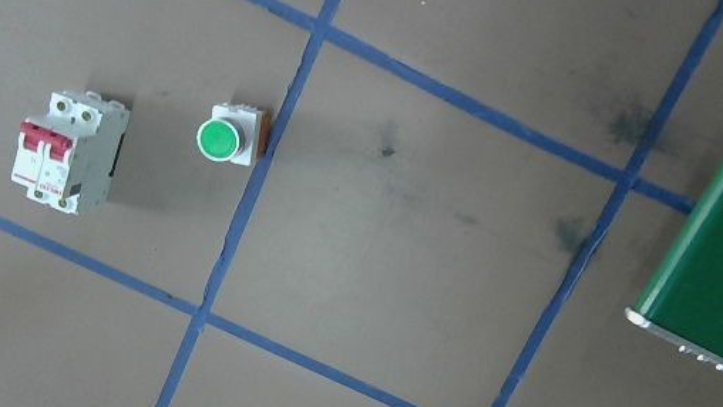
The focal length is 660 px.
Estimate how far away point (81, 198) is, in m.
0.458
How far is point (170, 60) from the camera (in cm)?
47.2
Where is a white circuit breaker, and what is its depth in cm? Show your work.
Position in the image: (70, 144)
Edges: (50, 205), (83, 93)
Span in the image = √((83 - 50)² + (205 - 93)²) = 117 px
Actual span ≈ 8.1 cm
Depth = focal length × actual span / span in the image = 660 × 8.1 / 117 = 45.7 cm
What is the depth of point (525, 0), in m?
0.452
